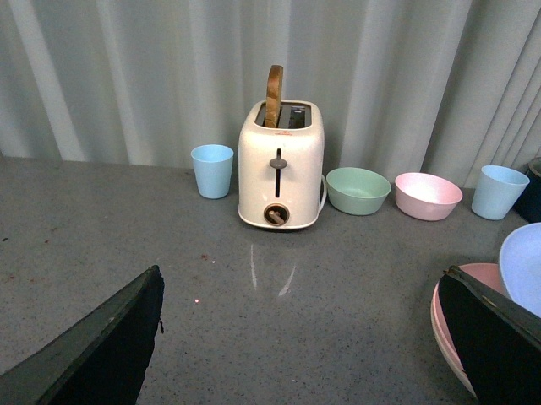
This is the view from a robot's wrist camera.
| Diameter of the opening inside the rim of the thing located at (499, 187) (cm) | 7.6 |
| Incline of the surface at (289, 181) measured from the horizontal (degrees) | 90 |
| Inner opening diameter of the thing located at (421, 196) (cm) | 11.6 |
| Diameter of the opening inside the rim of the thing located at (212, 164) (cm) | 8.3 |
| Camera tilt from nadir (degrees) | 60 |
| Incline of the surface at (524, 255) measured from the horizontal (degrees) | 50 |
